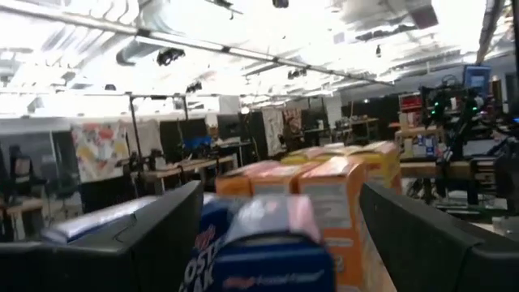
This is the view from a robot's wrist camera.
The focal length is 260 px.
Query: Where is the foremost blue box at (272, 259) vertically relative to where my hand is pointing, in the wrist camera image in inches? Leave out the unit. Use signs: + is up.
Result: -0.5
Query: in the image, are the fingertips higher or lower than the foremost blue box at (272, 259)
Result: higher
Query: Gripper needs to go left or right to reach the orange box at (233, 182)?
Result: left
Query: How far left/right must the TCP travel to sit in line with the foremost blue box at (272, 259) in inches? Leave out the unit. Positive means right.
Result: -0.2
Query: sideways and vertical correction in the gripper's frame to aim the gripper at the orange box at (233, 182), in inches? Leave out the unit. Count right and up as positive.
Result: [-1.5, -2.4]
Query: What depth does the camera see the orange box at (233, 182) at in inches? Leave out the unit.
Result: 10.0
